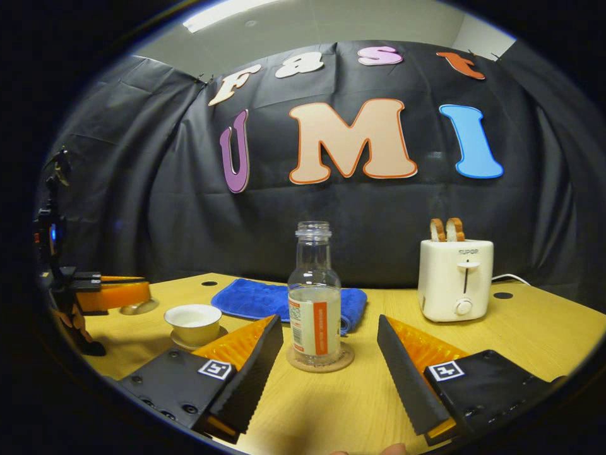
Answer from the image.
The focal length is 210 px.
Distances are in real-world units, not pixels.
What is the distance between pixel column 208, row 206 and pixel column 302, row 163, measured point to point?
42.1 centimeters
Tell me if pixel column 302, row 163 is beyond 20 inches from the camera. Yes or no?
yes
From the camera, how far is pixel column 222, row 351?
8.9 centimeters
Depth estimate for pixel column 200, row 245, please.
75.0 centimeters
